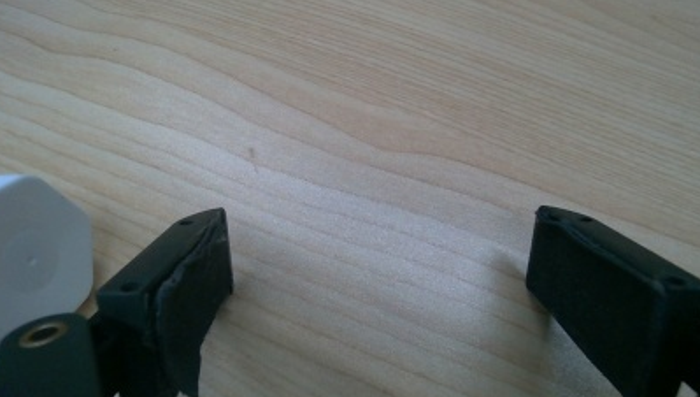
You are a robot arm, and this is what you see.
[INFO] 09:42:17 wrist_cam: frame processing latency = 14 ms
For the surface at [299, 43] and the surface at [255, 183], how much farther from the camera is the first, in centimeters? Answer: About 3.1 cm.
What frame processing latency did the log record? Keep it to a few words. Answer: 14 ms
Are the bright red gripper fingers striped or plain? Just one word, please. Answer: Plain, but they're black, not red.
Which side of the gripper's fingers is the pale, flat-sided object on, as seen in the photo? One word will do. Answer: Left
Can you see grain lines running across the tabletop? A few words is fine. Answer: Yes, wavy wood grain.
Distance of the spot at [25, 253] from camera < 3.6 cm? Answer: no
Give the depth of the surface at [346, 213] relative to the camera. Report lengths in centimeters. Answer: The camera is 11.3 cm from the surface at [346, 213].
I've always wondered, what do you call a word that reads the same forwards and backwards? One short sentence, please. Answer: It's called a palindrome.
